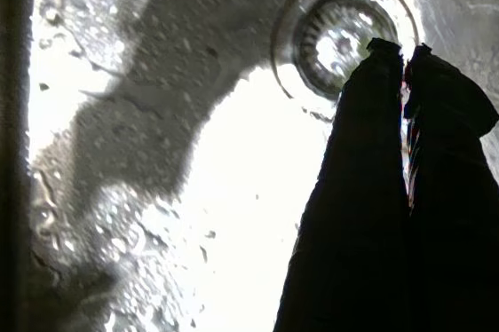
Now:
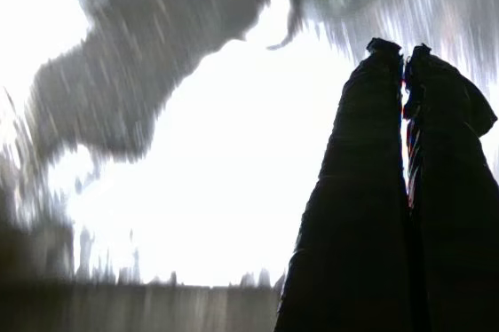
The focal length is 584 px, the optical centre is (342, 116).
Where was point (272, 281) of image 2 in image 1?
out of view
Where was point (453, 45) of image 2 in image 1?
hidden
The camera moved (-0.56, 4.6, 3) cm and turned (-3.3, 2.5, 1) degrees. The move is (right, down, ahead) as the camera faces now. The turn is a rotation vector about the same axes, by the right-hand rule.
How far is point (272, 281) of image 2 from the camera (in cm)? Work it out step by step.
Match in image 1: out of view, so can't triangulate
Estimated depth ≈ 48.8 cm
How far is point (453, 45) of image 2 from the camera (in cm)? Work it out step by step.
Match in image 1: hidden, so can't triangulate
Estimated depth ≈ 46.7 cm
